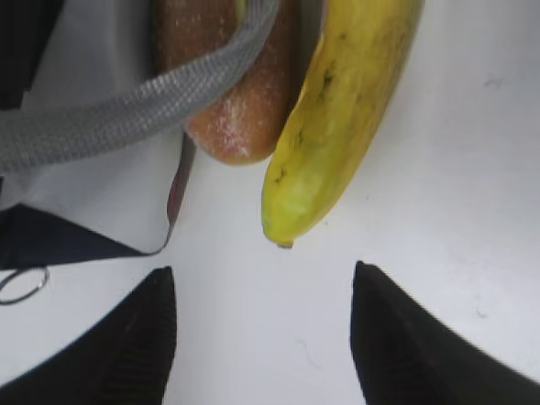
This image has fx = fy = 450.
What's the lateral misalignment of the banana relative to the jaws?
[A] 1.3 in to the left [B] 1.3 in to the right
B

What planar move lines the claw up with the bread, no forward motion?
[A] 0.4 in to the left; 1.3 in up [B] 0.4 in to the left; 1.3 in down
A

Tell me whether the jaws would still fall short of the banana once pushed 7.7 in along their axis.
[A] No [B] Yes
A

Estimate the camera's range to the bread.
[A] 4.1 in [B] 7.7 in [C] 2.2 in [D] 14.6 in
B

